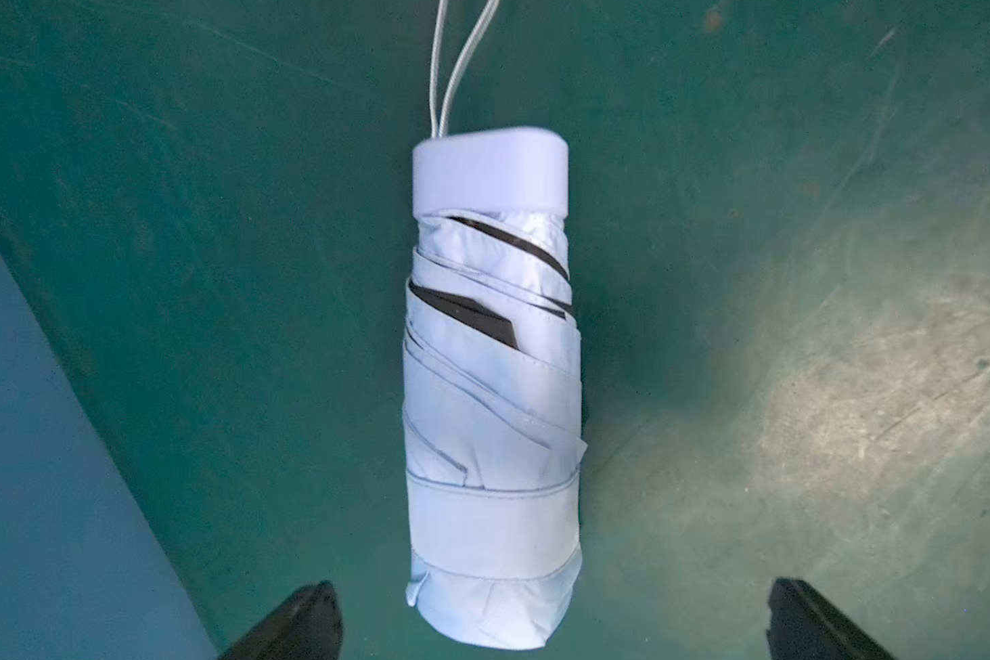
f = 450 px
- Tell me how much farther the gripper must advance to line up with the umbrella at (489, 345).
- roughly 2.1 inches
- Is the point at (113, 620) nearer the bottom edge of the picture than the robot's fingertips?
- yes
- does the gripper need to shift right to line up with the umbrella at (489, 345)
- no
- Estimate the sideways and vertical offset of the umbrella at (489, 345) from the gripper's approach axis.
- left 0.7 inches; up 1.0 inches
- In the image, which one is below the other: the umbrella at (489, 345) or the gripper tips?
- the gripper tips
